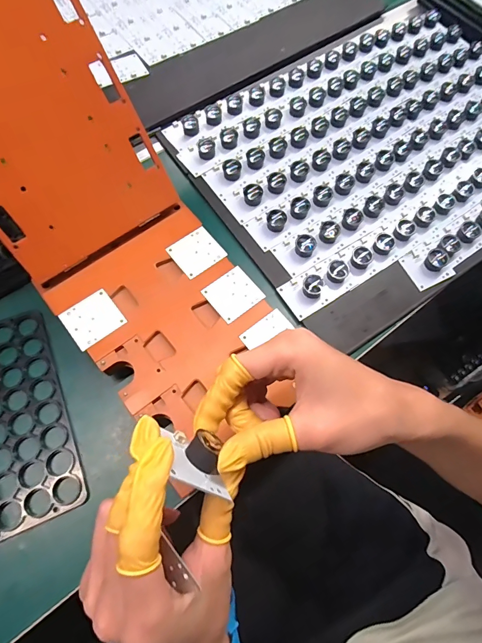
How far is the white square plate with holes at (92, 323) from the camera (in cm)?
35.1
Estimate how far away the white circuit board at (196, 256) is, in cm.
38.1
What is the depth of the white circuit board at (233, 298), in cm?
36.6
